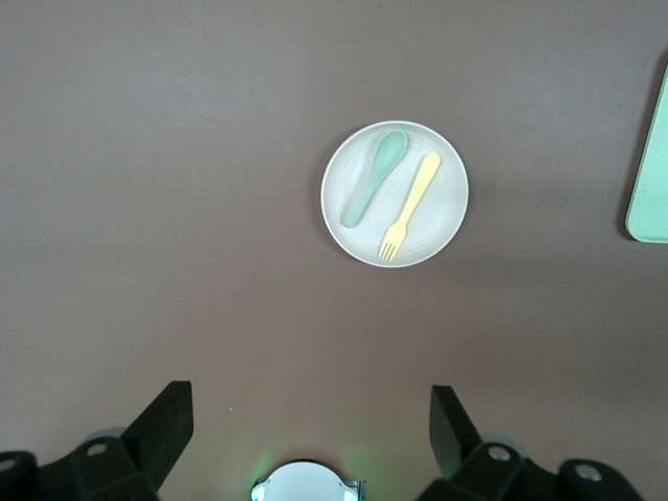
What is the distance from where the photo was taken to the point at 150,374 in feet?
2.143

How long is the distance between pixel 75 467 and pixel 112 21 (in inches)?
22.97

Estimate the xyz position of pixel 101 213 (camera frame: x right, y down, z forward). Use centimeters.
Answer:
(-34.0, -6.0, 58.0)

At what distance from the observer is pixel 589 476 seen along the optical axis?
3.76 inches

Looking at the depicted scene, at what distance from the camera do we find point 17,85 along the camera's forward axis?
0.532 metres

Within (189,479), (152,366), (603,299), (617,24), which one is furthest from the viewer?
(189,479)

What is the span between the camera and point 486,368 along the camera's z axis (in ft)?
2.101

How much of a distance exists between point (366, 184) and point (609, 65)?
34.7 cm

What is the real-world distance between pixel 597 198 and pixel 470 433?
57.2 centimetres

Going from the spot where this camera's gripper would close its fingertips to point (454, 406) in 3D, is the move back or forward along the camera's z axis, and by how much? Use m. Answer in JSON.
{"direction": "back", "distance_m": 0.032}

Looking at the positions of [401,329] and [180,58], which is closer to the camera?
[180,58]

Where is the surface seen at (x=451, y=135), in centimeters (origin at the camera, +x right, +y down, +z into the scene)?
(15.5, -16.2, 54.7)

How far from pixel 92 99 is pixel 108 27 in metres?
0.093

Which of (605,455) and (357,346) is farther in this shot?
(605,455)

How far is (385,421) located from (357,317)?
0.193 metres

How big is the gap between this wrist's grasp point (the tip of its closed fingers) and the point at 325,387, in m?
0.513

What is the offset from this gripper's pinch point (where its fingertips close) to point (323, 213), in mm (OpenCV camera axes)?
(-9, -119, 388)

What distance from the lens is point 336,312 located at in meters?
0.619

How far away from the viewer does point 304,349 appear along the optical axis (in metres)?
0.636

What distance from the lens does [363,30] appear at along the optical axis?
0.512m

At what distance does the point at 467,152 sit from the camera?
0.553 meters

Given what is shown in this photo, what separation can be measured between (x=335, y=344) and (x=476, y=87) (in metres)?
0.420

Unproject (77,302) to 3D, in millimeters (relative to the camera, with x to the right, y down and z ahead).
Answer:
(-401, 73, 619)

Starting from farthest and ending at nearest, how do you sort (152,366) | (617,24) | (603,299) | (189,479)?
(189,479) > (152,366) > (603,299) > (617,24)

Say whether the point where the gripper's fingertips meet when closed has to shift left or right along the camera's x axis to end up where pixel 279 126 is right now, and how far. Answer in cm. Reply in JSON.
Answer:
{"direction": "left", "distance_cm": 6.8}

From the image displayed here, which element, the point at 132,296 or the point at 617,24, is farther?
the point at 132,296

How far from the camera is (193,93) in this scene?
534mm
